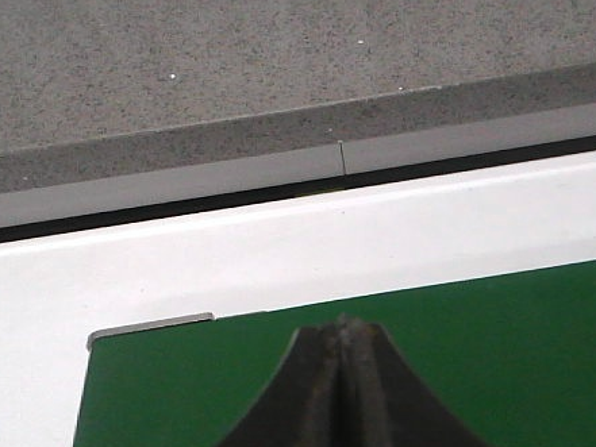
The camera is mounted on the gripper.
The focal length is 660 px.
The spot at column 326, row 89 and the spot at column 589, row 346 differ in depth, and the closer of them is the spot at column 589, row 346.
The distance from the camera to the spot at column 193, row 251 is 22 in.
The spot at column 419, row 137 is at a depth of 21 in.
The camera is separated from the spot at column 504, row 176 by 22 in.
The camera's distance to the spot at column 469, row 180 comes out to 22 in.
